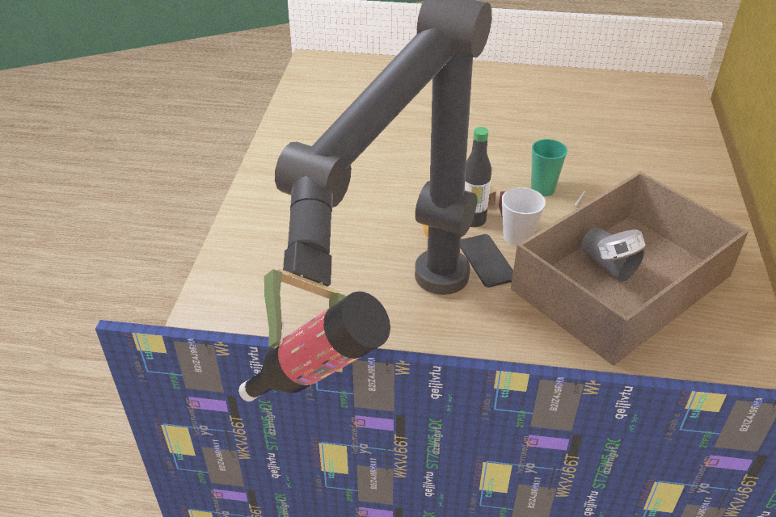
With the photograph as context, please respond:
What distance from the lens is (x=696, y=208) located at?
161.1cm

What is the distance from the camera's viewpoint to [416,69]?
1.213 metres

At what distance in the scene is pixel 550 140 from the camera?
5.891 ft

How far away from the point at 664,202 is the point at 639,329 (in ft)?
1.197

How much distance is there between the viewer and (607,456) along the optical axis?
129.4cm

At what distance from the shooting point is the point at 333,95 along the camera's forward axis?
2157 millimetres

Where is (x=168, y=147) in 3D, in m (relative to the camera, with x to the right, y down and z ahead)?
(-0.907, -0.459, 3.260)

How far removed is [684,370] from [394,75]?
2.469ft

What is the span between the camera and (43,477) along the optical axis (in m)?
2.102

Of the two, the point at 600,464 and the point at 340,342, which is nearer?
the point at 340,342

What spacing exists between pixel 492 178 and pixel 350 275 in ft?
1.546

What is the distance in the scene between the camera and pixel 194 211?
294.6cm

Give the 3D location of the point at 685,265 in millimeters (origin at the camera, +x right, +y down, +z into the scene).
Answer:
(619, 14, 1644)

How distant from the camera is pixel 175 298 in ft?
8.542

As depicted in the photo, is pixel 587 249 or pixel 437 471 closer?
pixel 437 471

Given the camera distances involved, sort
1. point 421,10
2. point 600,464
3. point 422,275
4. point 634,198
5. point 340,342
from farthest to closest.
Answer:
1. point 634,198
2. point 422,275
3. point 600,464
4. point 421,10
5. point 340,342

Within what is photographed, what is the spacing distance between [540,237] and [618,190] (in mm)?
243
